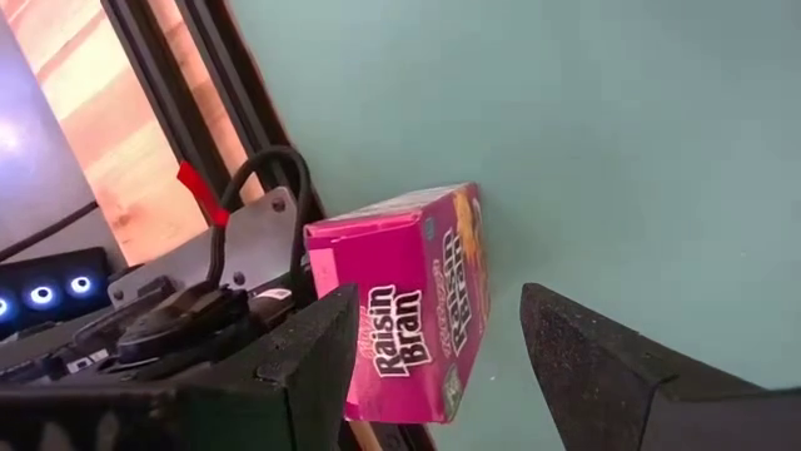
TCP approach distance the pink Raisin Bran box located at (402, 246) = 1.5 centimetres
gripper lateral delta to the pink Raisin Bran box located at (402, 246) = Left 1.1 centimetres
